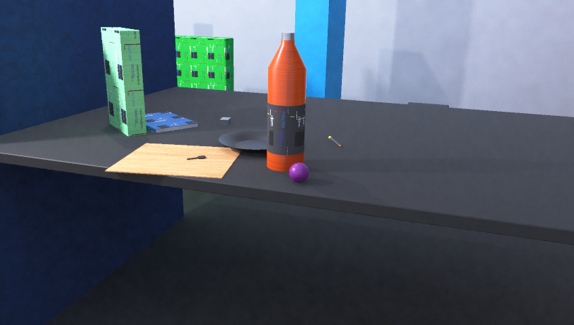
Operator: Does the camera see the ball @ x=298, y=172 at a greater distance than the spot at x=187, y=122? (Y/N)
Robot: N.
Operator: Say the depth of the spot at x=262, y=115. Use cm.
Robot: That's 170 centimeters.
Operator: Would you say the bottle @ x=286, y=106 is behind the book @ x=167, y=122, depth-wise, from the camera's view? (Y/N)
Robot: N.
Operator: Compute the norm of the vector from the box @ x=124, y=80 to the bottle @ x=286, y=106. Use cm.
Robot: About 53 centimeters.
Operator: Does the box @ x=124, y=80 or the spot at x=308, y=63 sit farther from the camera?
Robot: The spot at x=308, y=63 is the more distant one.
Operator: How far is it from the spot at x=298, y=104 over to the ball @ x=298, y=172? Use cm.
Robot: Somewhere around 16 centimeters.
